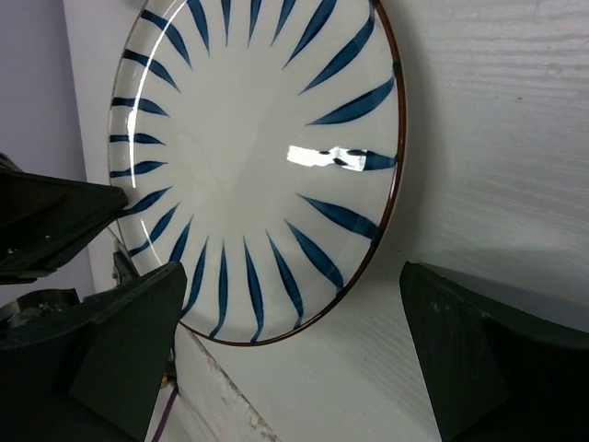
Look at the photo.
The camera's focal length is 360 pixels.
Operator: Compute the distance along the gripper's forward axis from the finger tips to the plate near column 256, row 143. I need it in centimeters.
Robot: 7.2 centimetres
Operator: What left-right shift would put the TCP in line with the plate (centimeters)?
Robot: left by 1.9 centimetres
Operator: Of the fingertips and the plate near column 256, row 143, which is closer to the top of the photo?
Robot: the plate near column 256, row 143
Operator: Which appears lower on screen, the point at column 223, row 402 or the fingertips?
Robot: the point at column 223, row 402
